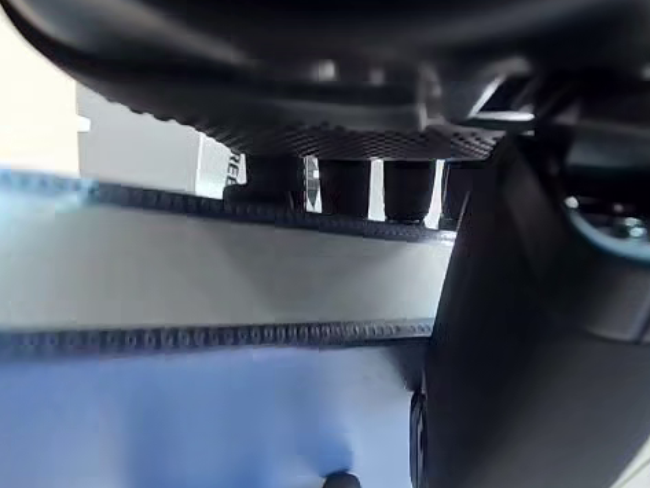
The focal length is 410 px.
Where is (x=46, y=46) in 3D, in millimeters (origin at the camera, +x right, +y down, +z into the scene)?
(-35, -25, 58)

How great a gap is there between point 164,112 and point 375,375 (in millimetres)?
59

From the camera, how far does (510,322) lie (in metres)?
0.048

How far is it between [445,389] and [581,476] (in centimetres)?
2.4

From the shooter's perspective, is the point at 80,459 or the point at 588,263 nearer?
the point at 588,263

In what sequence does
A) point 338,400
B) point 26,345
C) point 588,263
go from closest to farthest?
point 588,263 → point 26,345 → point 338,400

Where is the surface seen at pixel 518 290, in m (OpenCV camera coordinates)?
(0.023, 0.006, 0.046)

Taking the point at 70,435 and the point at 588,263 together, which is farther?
the point at 70,435

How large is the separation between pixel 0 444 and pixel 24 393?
1.1 centimetres

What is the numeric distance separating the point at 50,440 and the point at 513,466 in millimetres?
72

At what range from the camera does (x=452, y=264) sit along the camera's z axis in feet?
0.198

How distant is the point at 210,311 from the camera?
7.1 centimetres

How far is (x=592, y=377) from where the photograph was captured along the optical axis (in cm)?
4.5

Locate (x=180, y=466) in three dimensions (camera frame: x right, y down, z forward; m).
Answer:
(-0.027, 0.042, 0.080)

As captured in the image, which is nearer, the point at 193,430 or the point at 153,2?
the point at 153,2

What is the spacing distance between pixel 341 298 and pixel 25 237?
0.171ft

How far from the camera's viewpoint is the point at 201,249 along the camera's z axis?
7.9 centimetres

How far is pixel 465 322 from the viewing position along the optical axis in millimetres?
57

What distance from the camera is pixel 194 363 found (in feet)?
0.221

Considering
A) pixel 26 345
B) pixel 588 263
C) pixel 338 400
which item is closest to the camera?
pixel 588 263

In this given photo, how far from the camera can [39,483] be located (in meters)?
0.073

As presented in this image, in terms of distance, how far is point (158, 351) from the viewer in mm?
64

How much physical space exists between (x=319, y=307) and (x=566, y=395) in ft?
0.147
